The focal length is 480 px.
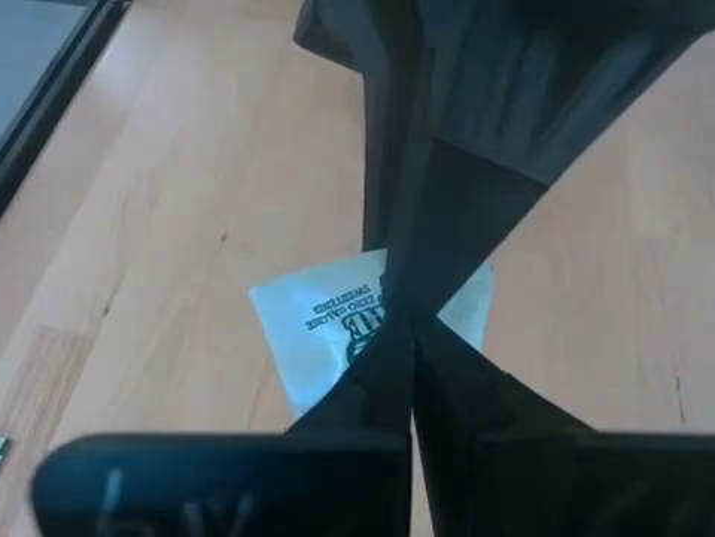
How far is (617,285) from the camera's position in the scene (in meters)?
0.269

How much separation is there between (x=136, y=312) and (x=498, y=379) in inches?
9.55

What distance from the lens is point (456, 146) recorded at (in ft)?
0.347

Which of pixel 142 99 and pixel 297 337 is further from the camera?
pixel 142 99

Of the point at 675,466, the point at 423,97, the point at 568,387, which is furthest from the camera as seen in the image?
the point at 568,387

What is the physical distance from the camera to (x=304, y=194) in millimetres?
300

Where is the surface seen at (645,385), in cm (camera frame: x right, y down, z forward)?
(14.7, 6.0, 24.3)

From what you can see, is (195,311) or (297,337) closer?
(297,337)

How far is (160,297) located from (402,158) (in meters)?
0.206

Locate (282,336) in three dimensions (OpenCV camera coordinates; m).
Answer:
(-0.018, 0.017, 0.119)

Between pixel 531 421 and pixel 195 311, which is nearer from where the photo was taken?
pixel 531 421

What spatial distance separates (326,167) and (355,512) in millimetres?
286

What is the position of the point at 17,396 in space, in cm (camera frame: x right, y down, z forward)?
(-17.6, 6.6, 24.8)

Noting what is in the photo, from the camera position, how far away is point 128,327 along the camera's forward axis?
0.265 meters

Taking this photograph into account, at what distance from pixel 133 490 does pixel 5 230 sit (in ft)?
1.093

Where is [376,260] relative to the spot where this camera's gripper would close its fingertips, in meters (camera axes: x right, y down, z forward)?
(-0.007, -0.020, 0.010)

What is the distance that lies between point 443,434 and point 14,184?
1.135ft

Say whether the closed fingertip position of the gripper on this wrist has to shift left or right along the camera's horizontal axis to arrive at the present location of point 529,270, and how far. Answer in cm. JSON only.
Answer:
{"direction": "right", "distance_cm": 8.7}

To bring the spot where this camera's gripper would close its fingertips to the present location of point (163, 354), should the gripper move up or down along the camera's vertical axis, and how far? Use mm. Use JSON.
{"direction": "down", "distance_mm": 28}

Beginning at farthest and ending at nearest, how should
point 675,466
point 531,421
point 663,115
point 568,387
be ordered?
point 663,115 → point 568,387 → point 531,421 → point 675,466

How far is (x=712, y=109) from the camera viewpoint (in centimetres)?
32.8

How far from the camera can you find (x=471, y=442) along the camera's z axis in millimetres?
61

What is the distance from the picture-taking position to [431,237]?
109 millimetres

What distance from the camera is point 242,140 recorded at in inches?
12.64

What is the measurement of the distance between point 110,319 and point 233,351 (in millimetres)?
73

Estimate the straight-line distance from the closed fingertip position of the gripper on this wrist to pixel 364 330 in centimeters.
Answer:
1.2

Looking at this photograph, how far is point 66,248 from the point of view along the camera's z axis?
289mm
